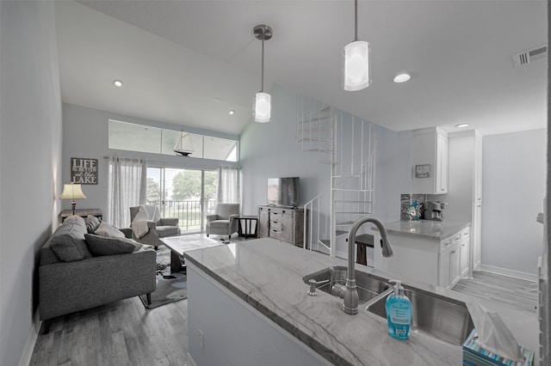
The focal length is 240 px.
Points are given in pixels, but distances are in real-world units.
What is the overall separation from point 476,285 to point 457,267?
0.57m

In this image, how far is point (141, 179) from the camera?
5.87 metres

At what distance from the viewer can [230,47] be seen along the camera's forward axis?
5.56ft

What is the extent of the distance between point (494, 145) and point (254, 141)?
523 cm

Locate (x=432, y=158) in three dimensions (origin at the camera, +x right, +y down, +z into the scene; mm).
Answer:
(2252, -352, 3482)

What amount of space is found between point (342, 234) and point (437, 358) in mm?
3466

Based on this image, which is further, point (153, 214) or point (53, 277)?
point (153, 214)

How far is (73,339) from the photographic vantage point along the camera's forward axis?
2.12 metres

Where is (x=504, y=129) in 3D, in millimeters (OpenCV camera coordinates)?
(3315, -778, 3512)

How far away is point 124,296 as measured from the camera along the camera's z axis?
2551mm

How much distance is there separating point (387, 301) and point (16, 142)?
2.29 metres

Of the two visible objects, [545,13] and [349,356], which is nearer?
[349,356]

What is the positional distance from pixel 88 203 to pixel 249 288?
5.68 meters

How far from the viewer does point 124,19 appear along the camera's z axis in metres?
1.46

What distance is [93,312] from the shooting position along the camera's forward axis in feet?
8.40

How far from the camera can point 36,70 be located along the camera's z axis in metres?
2.17

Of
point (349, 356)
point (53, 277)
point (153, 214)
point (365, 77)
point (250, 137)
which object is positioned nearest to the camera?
point (349, 356)

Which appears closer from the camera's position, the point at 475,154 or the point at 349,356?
the point at 349,356

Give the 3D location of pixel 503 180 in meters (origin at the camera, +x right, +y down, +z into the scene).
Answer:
(3.54, -0.03, 3.78)

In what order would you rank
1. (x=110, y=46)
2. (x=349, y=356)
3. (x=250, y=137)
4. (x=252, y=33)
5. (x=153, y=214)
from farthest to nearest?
(x=250, y=137) > (x=153, y=214) > (x=110, y=46) > (x=252, y=33) > (x=349, y=356)

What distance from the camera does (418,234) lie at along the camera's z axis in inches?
109

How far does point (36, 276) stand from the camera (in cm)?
221

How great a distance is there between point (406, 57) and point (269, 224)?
4.69m
